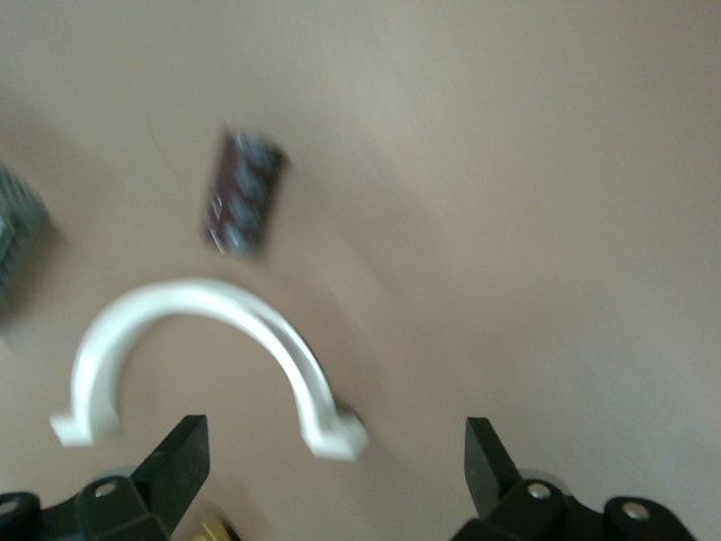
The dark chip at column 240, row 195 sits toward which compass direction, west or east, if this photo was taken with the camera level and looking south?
east
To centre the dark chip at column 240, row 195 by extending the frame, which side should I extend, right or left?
left
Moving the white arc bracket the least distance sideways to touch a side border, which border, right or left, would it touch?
left
